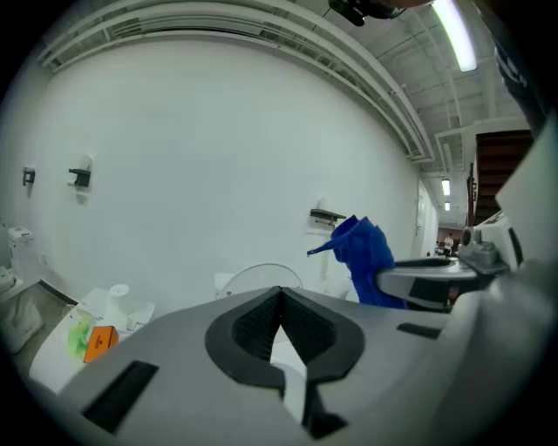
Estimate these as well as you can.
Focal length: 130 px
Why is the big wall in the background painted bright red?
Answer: The big wall in the background is actually white, not red.
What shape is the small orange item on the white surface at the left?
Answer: It is box-shaped, with flat rectangular sides.
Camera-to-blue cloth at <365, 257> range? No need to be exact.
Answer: 0.11 m.
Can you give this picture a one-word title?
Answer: Workspace
